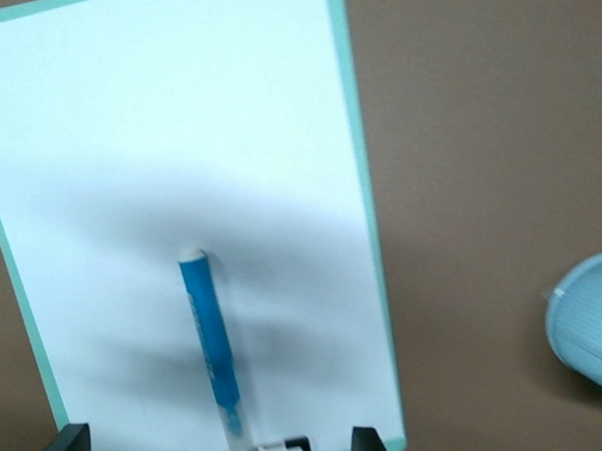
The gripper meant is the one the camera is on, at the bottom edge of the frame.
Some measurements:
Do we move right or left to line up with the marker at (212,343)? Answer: left
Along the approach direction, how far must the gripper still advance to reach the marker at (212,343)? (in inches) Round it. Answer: 4 in
